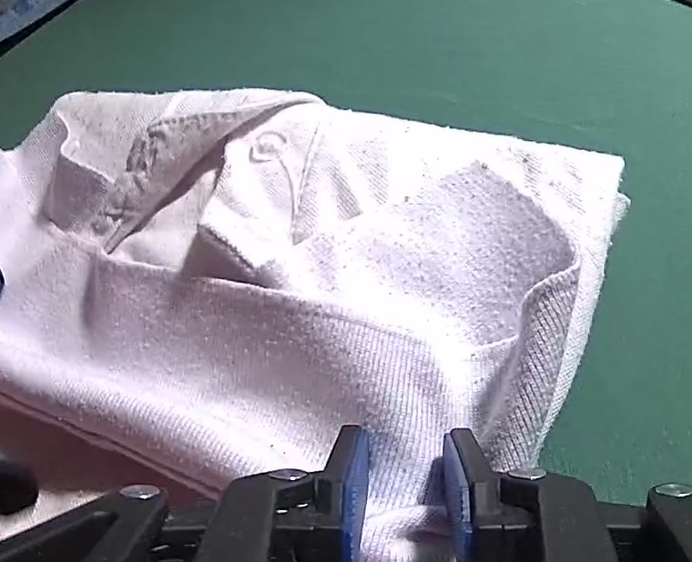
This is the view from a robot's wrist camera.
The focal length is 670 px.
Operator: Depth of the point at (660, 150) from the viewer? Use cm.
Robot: 26.5 cm.
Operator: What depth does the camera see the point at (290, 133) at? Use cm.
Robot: 22.2 cm.
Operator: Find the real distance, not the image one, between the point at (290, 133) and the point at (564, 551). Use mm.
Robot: 175 mm.
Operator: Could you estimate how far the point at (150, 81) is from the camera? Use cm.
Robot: 39.5 cm.
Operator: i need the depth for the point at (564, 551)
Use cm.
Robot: 7.4 cm.
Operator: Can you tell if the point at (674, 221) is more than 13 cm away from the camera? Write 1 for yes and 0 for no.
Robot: 1
